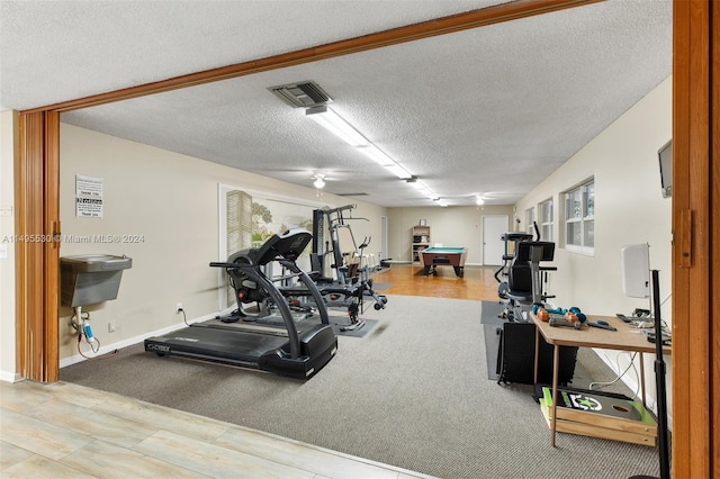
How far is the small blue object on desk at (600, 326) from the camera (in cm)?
197.9
